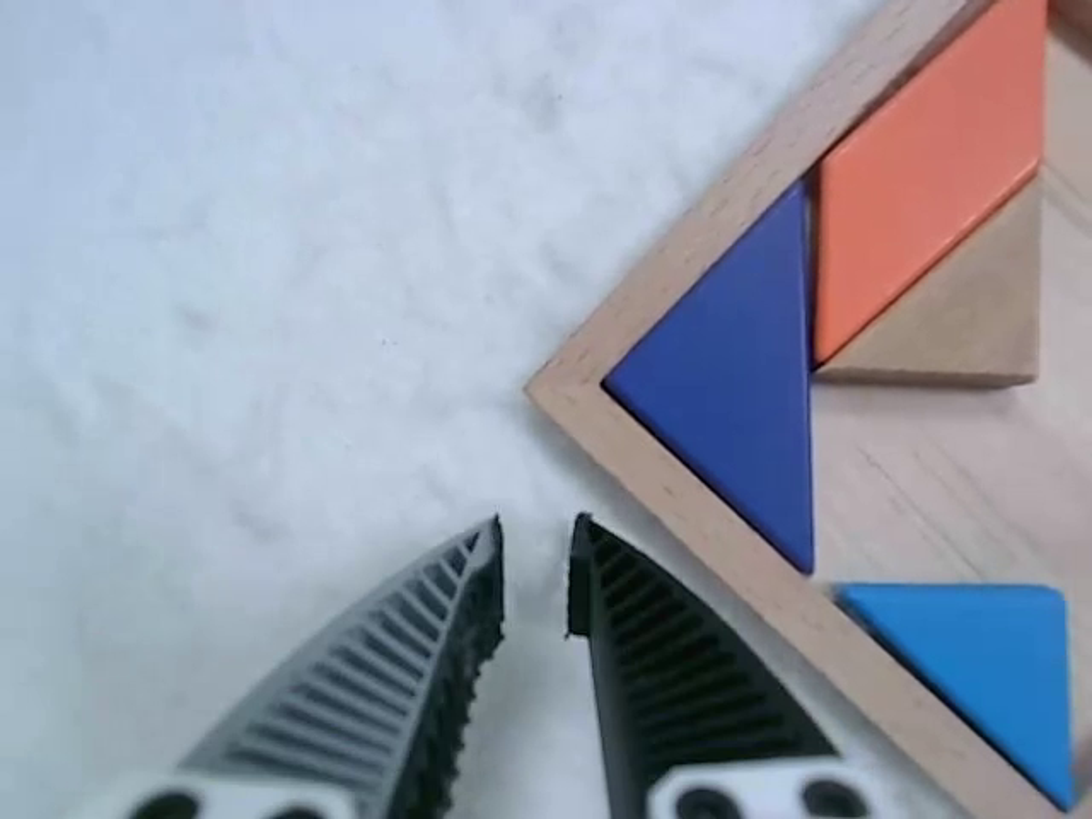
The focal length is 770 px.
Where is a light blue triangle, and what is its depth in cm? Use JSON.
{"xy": [981, 656], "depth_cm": 12.3}
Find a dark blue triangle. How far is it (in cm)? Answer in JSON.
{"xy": [732, 374], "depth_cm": 12.9}
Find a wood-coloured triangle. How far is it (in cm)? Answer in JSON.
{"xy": [956, 326], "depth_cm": 12.4}
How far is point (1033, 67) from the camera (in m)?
0.124
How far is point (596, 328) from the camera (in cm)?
13.3
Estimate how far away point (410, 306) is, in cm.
14.6
